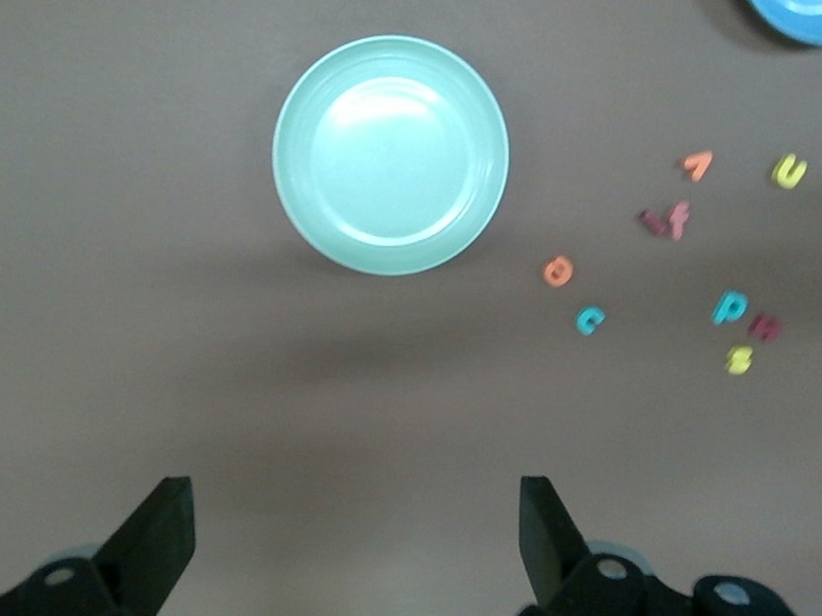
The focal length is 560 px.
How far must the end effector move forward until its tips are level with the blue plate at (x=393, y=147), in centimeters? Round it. Still 33 centimeters.
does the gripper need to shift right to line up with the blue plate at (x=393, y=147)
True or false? true
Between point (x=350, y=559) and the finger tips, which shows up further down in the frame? In the frame, point (x=350, y=559) appears further down.
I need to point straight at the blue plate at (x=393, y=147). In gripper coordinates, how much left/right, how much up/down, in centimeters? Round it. The gripper should go 1 centimeter to the right and 15 centimeters up.
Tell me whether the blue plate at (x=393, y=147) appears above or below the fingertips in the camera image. The blue plate at (x=393, y=147) appears above the fingertips in the camera image.
